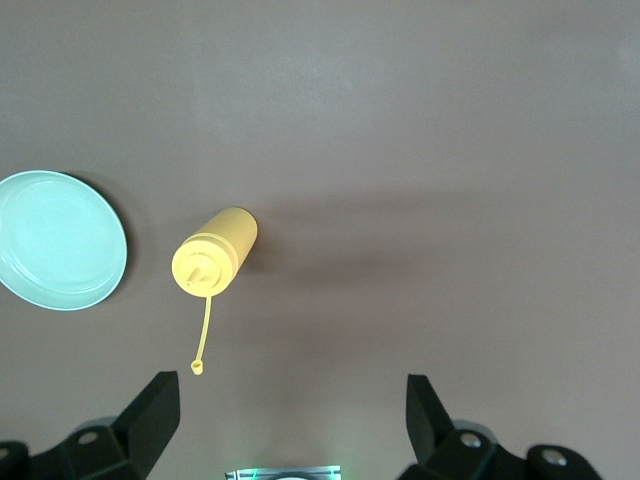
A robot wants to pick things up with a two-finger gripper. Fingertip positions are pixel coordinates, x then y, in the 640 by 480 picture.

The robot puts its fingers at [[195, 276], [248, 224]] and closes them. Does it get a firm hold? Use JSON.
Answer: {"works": false, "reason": "finger_hits_object"}

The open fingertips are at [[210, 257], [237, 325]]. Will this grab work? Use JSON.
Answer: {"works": false, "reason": "finger_hits_object"}

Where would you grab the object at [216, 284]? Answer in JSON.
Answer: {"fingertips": [[175, 235], [238, 286]]}

